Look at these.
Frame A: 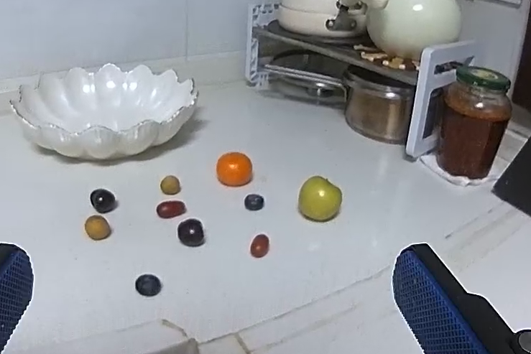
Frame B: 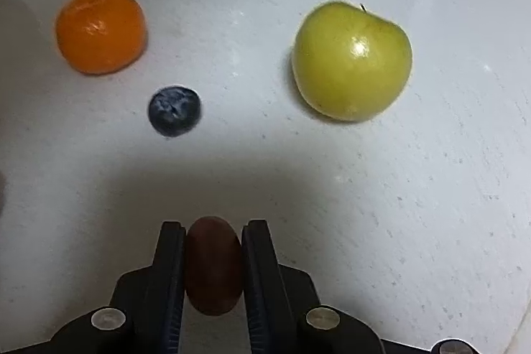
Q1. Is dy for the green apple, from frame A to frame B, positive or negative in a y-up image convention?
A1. positive

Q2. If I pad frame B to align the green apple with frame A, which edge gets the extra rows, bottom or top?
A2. top

